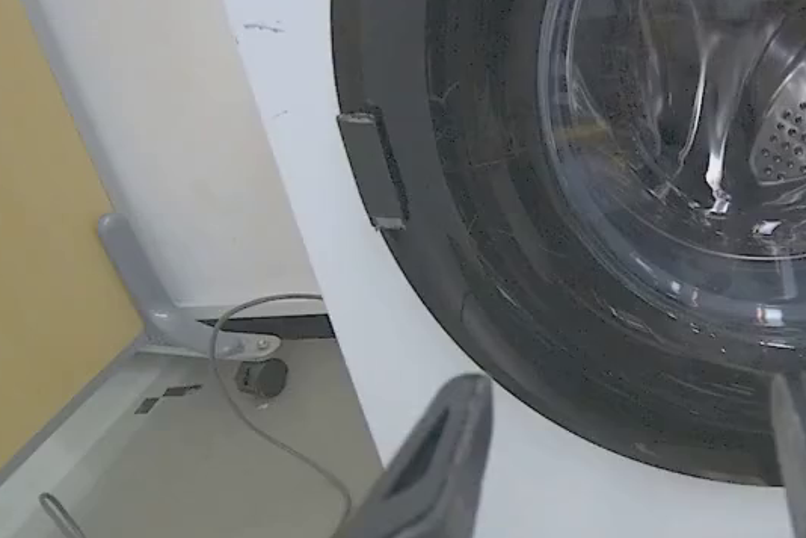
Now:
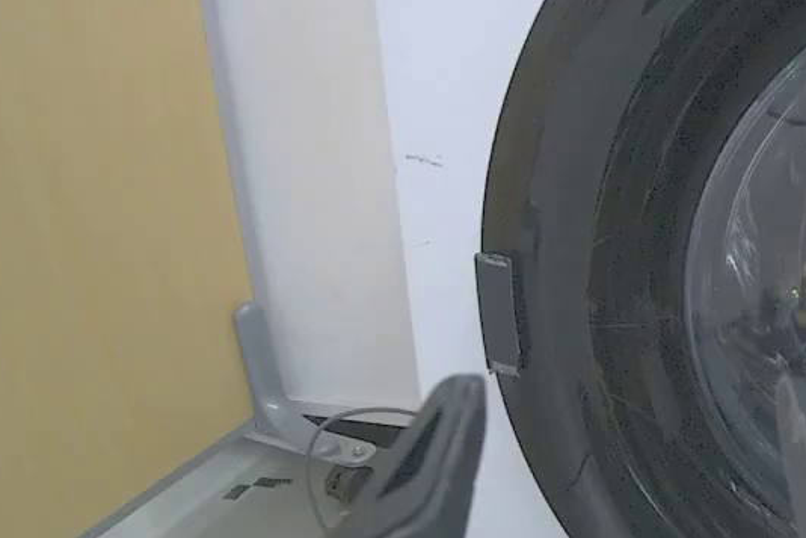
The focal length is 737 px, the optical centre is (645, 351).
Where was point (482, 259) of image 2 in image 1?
[344, 118]
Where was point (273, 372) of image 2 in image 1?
[154, 282]
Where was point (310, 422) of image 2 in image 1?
[205, 325]
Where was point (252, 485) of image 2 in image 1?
[161, 397]
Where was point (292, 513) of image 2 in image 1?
[209, 415]
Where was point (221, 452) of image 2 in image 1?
[119, 370]
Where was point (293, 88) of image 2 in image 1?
out of view
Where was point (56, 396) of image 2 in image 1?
out of view
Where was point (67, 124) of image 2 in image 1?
out of view
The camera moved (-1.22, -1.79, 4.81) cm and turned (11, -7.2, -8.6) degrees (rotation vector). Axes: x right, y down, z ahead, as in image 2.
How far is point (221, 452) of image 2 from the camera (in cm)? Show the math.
In image 1: (119, 370)
Lens distortion: too large to triangulate
Depth ≈ 104.6 cm
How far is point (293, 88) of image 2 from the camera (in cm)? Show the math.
In image 1: out of view, so can't triangulate
Depth ≈ 92.0 cm
